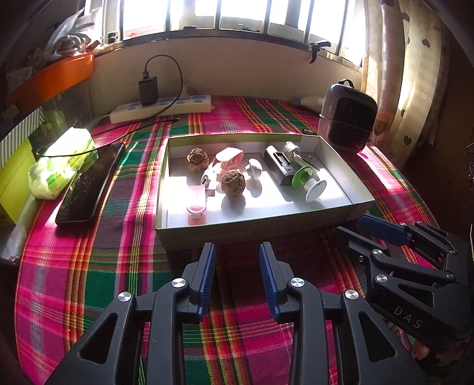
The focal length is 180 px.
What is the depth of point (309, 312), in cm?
5.8
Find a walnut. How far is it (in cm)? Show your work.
Location: (233, 183)
Edge pixels: (233, 169), (233, 196)
Apparent size = 196 - 169 = 27 px
Actual size: about 2.9 cm
Distance from the camera = focal length * actual size / apparent size = 180 * 2.9 / 27 = 19.3 cm
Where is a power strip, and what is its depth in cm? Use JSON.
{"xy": [196, 103], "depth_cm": 36.4}
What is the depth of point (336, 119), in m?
0.271
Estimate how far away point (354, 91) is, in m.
0.234
